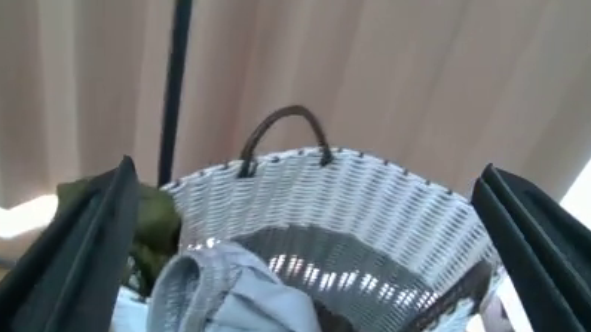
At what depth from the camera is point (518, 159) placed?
0.98m

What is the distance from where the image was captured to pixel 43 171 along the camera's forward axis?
40.53 inches

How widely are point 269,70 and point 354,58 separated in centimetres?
15.4

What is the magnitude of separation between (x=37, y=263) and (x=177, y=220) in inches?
13.60

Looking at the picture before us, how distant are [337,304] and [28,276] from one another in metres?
0.76

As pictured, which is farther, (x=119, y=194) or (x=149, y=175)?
(x=149, y=175)

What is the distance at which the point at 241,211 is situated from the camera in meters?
0.65

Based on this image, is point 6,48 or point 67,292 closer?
point 67,292

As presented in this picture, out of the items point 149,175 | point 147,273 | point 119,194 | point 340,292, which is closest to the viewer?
point 119,194

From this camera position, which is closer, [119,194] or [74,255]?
[74,255]

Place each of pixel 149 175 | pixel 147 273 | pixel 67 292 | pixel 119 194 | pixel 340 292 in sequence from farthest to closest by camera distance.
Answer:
pixel 149 175 → pixel 340 292 → pixel 147 273 → pixel 119 194 → pixel 67 292

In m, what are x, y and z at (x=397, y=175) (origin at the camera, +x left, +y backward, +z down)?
(-0.149, -0.713, 0.015)

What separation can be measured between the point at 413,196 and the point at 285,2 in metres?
0.39

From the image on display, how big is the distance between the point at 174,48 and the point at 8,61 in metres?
0.49

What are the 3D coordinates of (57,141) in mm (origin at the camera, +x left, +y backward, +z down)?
(488, -965, -50)

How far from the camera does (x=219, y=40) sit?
83.1 cm

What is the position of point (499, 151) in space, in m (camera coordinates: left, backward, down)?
(-0.404, -0.969, -0.026)

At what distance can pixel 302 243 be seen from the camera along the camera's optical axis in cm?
78.2

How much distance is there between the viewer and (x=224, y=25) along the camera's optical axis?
2.695 ft

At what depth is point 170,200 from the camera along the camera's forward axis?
1.474 feet

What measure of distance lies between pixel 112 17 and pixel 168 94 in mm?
317

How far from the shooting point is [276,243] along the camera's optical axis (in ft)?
2.48

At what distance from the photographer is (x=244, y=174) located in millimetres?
609
